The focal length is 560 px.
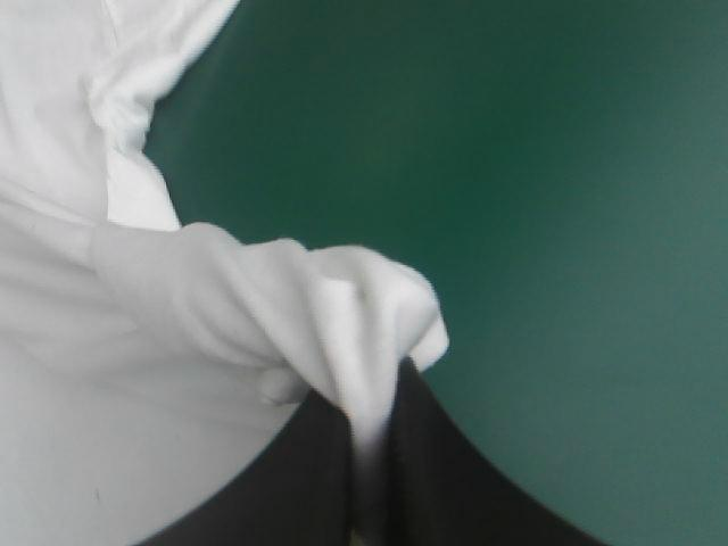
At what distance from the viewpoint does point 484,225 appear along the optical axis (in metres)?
0.330

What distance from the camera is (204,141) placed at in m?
0.387

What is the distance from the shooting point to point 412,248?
332mm

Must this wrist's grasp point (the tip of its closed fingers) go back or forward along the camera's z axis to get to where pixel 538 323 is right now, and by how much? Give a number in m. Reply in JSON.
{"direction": "forward", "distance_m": 0.182}

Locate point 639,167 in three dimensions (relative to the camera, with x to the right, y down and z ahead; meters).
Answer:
(0.160, -0.046, 0.327)

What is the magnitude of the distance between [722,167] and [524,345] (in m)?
0.154

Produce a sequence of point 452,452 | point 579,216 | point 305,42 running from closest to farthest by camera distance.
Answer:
1. point 452,452
2. point 579,216
3. point 305,42

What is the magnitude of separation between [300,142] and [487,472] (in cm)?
31.9

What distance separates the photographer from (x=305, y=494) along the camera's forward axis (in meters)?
0.070

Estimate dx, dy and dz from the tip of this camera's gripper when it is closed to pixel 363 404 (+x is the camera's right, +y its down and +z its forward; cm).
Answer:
(-0.1, -0.4, -2.1)

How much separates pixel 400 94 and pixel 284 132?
0.267 feet

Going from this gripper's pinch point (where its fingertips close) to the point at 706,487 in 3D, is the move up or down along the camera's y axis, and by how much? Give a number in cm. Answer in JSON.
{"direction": "down", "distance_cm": 8.0}

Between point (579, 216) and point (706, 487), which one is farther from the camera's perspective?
point (579, 216)

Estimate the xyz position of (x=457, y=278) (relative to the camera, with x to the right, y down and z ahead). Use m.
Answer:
(0.054, 0.018, 0.321)

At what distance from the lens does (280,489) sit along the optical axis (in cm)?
7.1

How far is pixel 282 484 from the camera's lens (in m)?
0.073

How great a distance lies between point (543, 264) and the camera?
1.036 feet

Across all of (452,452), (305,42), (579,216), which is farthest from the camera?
(305,42)

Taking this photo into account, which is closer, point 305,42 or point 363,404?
point 363,404

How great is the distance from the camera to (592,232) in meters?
0.318

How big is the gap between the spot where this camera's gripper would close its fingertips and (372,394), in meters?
0.021

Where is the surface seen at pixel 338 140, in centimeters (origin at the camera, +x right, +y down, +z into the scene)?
(-1.6, -7.0, 36.9)

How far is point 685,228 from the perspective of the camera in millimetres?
311

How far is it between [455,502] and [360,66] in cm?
35.4

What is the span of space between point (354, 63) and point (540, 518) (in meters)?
0.361

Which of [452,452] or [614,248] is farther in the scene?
[614,248]

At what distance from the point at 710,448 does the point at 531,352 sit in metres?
0.091
